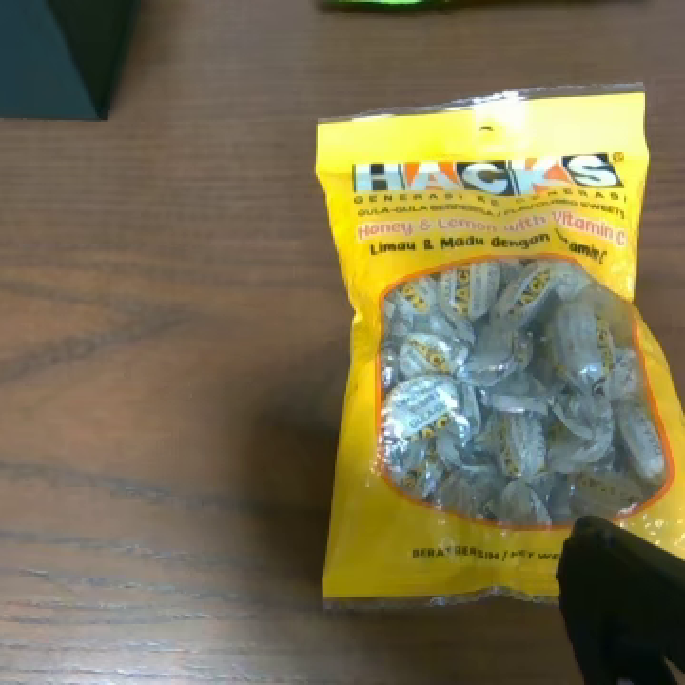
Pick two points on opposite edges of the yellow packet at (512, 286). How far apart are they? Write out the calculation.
Physical size ≈ 16.8 cm
Edges: (499, 94), (534, 597)
Size in pixels = √((534 − 499)² + (597 − 94)²) = 504 px
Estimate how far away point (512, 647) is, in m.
0.179
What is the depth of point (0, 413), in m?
0.218
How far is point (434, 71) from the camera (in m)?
0.260
